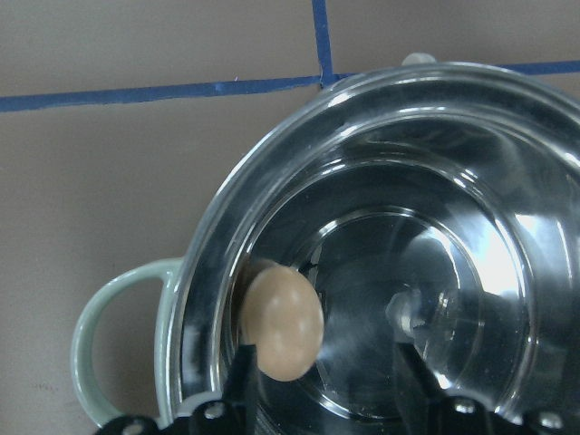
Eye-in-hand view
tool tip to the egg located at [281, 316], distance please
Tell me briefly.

roughly 6 centimeters

